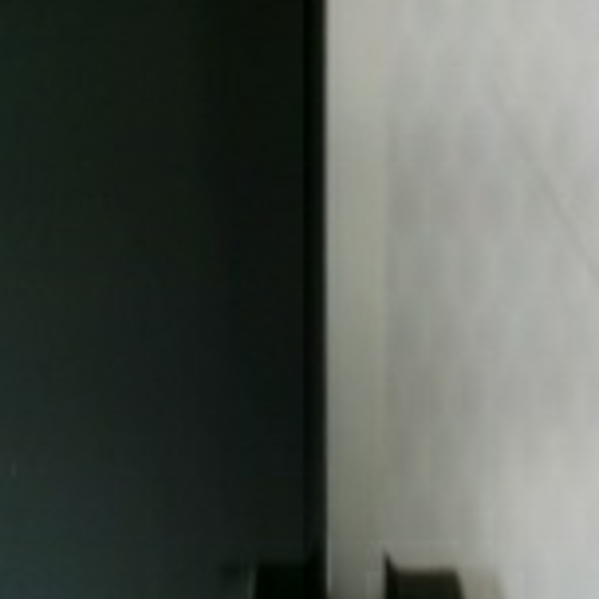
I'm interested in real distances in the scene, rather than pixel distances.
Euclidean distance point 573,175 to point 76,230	9 centimeters
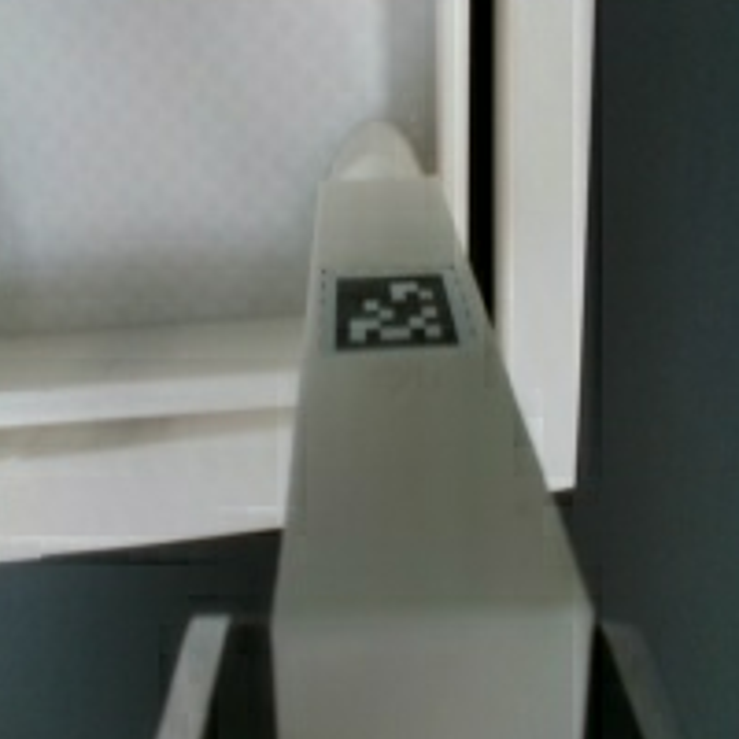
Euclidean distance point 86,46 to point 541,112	14 centimeters
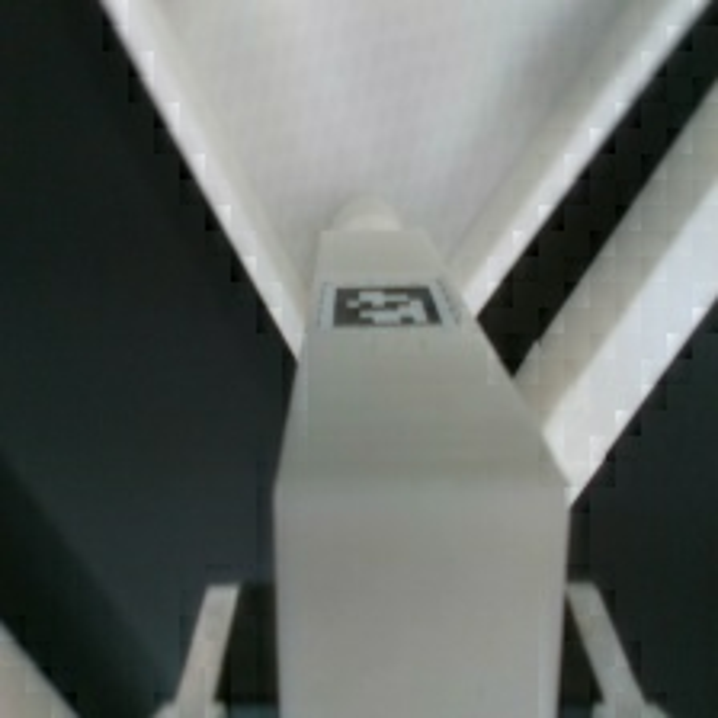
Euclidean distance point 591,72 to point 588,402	7 centimeters
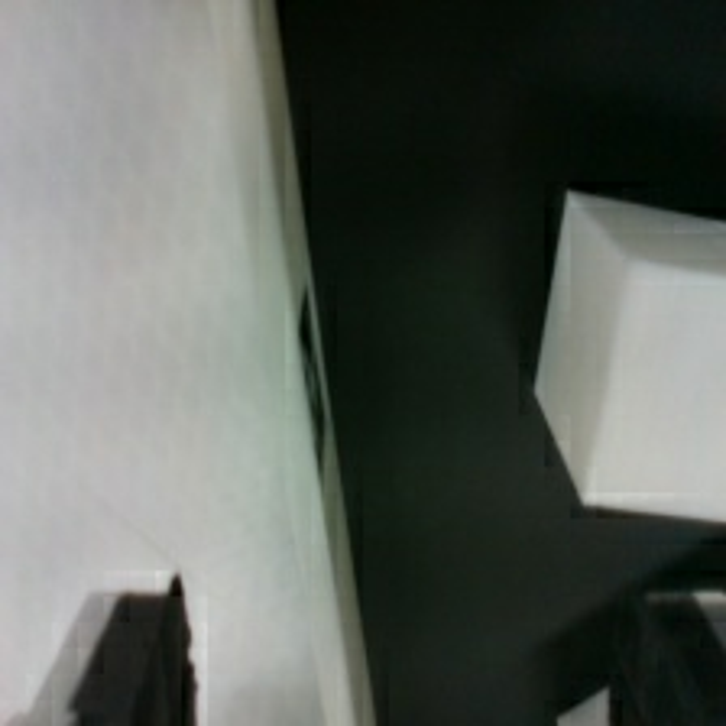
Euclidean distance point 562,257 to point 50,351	12 centimeters
